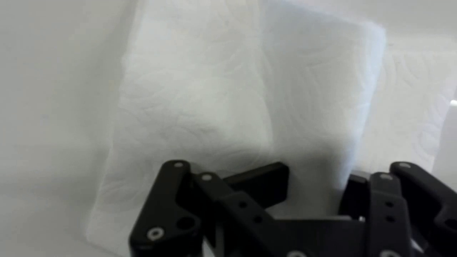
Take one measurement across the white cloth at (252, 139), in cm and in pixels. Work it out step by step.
Actual span ~ 12.8 cm
Edges: (118, 109), (352, 162)
Apparent span = sqrt((352 - 118)**2 + (162 - 109)**2) = 240 px
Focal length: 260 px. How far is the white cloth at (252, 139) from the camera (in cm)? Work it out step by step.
Depth = focal length * actual span / apparent span = 260 * 12.8 / 240 = 13.9 cm
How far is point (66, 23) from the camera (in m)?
0.126
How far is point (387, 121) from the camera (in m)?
0.172
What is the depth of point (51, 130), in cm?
14.2
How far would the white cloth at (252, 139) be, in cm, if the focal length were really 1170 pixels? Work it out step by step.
Depth = focal length * actual span / apparent span = 1170 * 12.8 / 240 = 62.4 cm
